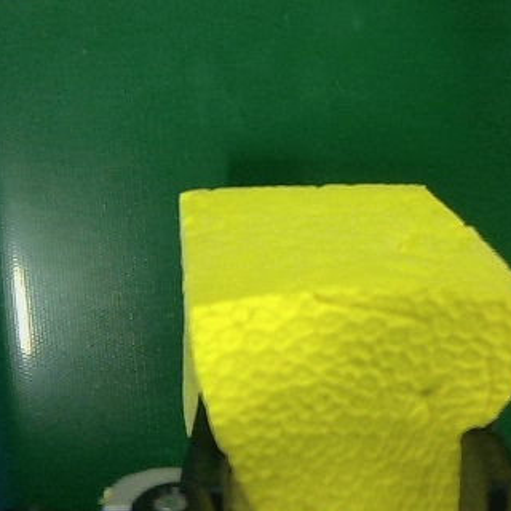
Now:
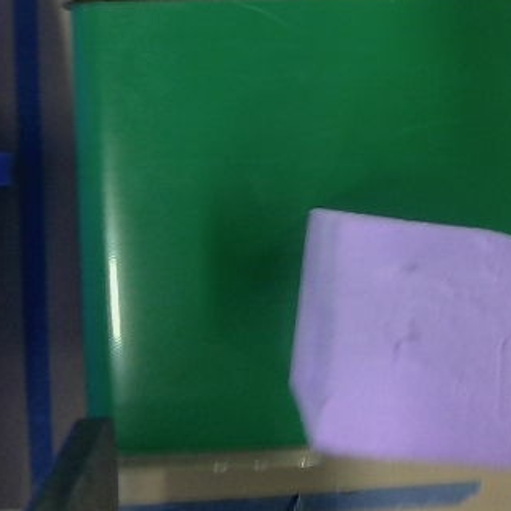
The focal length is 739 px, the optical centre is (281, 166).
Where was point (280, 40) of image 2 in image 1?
[191, 21]
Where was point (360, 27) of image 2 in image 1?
[286, 1]
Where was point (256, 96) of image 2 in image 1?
[166, 89]
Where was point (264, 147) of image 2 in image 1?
[179, 150]
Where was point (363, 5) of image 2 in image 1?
out of view
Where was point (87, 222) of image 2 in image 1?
out of view
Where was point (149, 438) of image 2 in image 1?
[60, 501]
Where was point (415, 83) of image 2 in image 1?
[357, 65]
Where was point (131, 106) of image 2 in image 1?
[18, 108]
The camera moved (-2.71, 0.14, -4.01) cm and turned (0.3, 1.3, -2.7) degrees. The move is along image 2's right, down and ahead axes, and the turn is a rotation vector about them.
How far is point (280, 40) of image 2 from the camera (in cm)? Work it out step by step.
Same point in image 1: (191, 21)
Lens distortion: small
Corrected for the turn = (191, 21) rotated by (-0.3, -1.3, 2.7) degrees = (181, 20)
Parallax in x = 181 - 280 = -99 px
Pixels from centre = 181 - 281 = -100 px
Depth = (focal length * move right - pixels from centre * move ahead) / parallax = (739 * (-2.71) - (-100) * (-4.01)) / (-99) = (-2002.69 - 401) / (-99) = -2403.69 / (-99) = 24.3 cm
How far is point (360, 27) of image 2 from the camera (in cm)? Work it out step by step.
Same point in image 1: (286, 1)
Lens distortion: small
Corrected for the turn = (286, 1) rotated by (-0.3, -1.3, 2.7) degrees = (277, 5)
Parallax in x = 277 - 360 = -83 px
Pixels from centre = 277 - 281 = -4 px
Depth = (focal length * move right - pixels from centre * move ahead) / parallax = (739 * (-2.71) - (-4) * (-4.01)) / (-83) = (-2002.69 - 16.04) / (-83) = -2018.73 / (-83) = 24.3 cm
